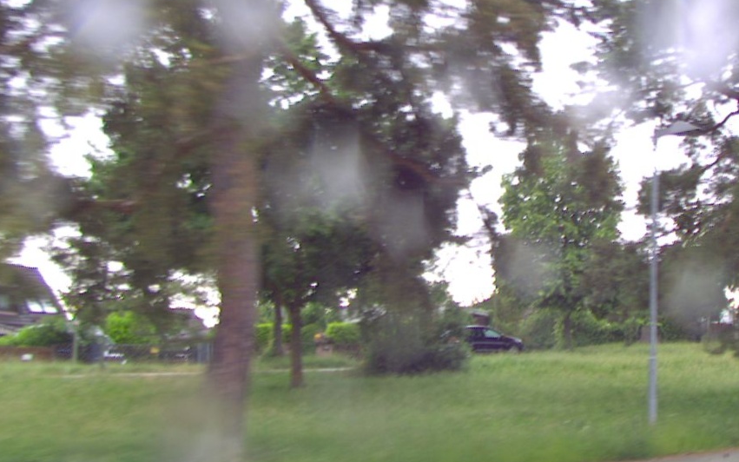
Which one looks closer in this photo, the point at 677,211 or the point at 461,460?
the point at 461,460

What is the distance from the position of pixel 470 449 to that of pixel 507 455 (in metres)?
0.48

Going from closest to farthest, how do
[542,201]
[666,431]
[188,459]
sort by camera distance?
[188,459], [666,431], [542,201]

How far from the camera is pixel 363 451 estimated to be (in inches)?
392

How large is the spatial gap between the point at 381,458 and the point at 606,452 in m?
3.10

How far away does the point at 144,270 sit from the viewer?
1208 cm

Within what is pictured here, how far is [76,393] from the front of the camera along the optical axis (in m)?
19.4

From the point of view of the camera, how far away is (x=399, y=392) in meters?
18.8

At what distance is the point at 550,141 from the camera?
9469 mm

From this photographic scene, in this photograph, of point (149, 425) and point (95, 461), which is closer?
point (95, 461)

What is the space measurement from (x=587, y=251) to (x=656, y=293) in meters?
5.57

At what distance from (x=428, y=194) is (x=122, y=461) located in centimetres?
591

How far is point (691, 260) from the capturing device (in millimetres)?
13804

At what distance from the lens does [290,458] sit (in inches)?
355

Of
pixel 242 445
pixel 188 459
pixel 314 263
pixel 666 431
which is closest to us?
pixel 188 459

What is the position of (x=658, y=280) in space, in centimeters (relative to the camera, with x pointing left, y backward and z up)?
(-441, -1280, -72)

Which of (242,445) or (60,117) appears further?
(242,445)

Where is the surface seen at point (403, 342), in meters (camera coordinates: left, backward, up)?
(-1.07, -25.88, -3.25)

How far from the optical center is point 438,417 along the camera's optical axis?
14.3 m

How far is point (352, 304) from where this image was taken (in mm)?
26359

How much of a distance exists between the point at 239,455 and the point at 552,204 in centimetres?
2836

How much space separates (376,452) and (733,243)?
32.9 ft

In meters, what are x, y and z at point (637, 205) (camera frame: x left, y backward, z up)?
(-5.96, -18.82, 0.56)
